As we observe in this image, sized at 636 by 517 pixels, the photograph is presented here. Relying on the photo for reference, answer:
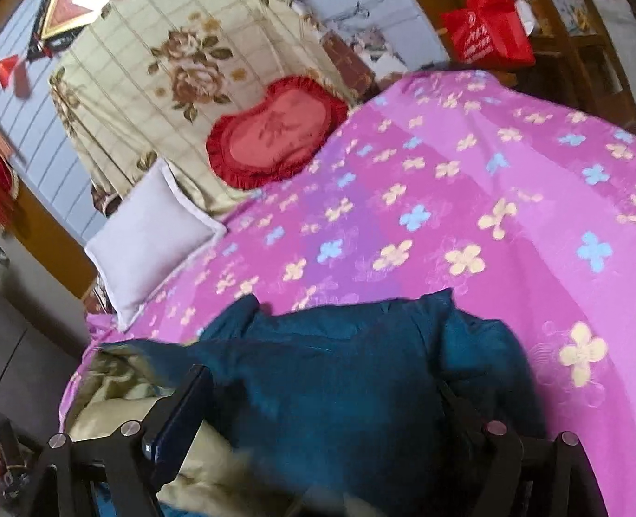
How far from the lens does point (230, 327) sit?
0.290 metres

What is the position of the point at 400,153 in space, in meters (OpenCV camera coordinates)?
(0.139, -0.179, 0.449)

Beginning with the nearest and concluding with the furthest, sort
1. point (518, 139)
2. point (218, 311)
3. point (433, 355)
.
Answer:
point (433, 355) → point (518, 139) → point (218, 311)

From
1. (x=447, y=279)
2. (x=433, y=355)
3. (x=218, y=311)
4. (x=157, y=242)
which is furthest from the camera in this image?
(x=157, y=242)

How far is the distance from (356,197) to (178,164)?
0.701m

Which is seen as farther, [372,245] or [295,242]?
[295,242]

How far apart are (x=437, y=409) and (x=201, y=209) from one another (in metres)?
0.843

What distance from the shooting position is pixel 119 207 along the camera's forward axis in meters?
0.762

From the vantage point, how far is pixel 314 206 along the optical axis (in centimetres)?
48.1

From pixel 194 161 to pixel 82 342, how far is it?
1392mm

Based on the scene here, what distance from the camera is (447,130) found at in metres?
0.410

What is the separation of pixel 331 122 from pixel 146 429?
869mm

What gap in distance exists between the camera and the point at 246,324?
0.294 m

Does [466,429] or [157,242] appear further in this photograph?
[157,242]

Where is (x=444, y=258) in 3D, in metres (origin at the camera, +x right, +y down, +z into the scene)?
(0.116, -0.002, 0.245)

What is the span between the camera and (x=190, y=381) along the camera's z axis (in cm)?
9.5

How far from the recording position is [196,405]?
0.293 ft

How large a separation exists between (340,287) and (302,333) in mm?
75

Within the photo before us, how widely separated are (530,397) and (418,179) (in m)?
0.315

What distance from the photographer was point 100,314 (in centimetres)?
77.9

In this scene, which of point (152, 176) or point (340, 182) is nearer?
point (340, 182)

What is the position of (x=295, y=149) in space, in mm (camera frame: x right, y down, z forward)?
(-64, -319, 790)

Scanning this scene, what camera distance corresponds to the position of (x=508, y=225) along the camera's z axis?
0.734 ft
